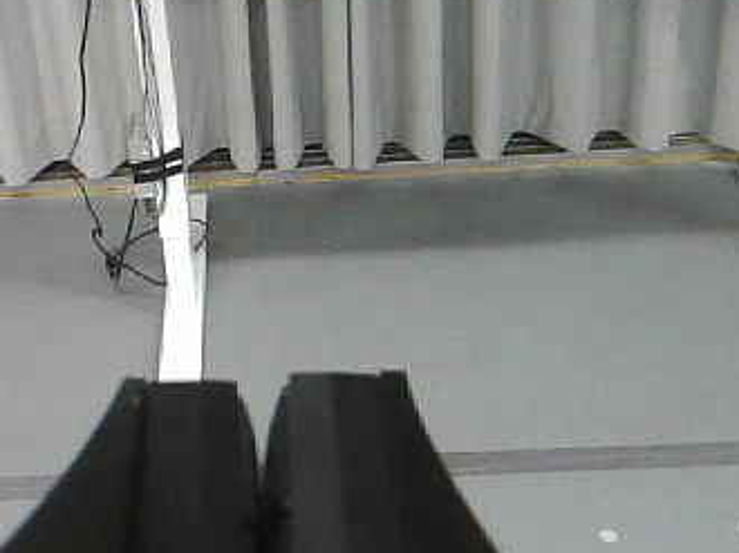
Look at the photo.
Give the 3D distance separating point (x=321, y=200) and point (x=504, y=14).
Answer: Roughly 47 centimetres.
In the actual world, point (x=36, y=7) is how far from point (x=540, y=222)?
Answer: Roughly 98 centimetres.
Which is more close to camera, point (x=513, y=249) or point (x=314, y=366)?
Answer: Point (x=314, y=366).
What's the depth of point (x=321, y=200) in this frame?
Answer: Roughly 206 centimetres.
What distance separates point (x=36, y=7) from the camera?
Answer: Roughly 192 centimetres.
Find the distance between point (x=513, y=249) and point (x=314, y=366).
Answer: Roughly 46 centimetres.
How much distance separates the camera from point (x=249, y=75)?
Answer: Roughly 198 centimetres.
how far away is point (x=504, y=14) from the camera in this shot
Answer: Roughly 198 centimetres.
